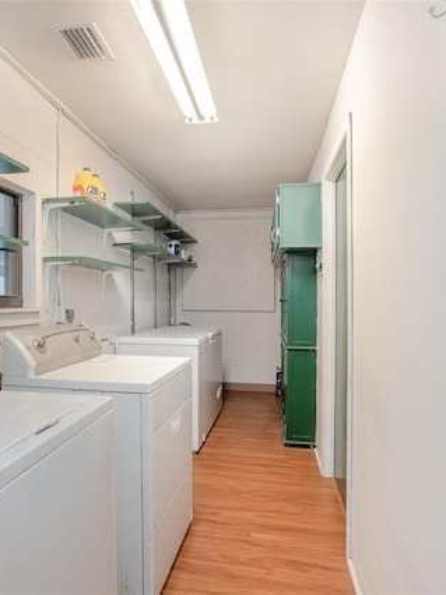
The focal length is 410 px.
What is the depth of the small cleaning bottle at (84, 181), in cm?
262.5
